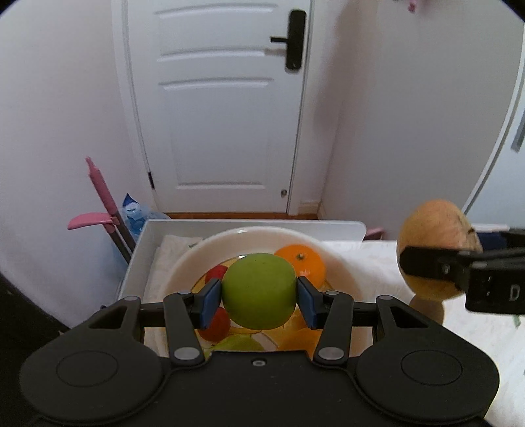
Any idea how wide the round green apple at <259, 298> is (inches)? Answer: 1.7 inches
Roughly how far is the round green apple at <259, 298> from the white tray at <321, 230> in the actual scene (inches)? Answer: 7.1 inches
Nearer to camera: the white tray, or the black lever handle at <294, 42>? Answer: the white tray
